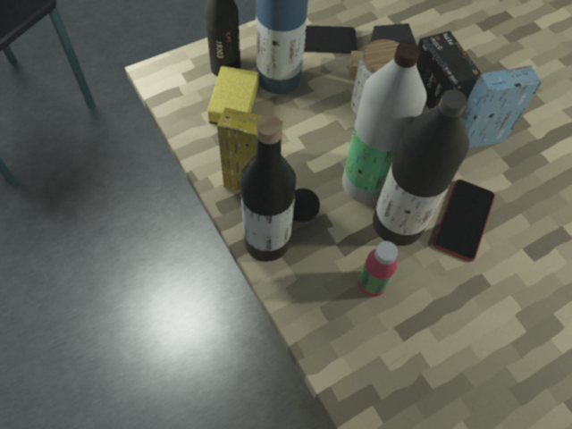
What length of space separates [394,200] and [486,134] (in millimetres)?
292

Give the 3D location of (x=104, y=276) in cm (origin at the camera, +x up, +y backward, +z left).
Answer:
(-18.5, -163.0, 54.3)

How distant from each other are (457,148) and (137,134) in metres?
1.417

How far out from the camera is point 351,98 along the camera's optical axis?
3.416ft

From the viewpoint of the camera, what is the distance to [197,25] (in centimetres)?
216.7

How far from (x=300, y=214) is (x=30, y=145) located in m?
1.338

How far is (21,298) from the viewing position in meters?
1.587

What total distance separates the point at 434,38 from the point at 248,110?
37.0 cm

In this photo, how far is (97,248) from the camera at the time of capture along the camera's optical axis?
5.495 ft

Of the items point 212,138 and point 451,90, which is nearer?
point 451,90

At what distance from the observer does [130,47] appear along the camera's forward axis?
2.093 meters

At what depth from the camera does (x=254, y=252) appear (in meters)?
0.866

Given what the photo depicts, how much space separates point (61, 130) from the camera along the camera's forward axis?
6.191 ft

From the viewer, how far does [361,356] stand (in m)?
0.813

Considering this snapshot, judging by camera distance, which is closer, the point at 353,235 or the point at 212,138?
the point at 353,235

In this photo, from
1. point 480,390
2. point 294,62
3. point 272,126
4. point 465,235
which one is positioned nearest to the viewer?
point 272,126

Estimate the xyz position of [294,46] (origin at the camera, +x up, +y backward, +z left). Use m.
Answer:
(0.296, -0.960, -0.015)

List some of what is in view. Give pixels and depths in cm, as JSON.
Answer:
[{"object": "box", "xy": [498, 104], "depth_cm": 90.8}]
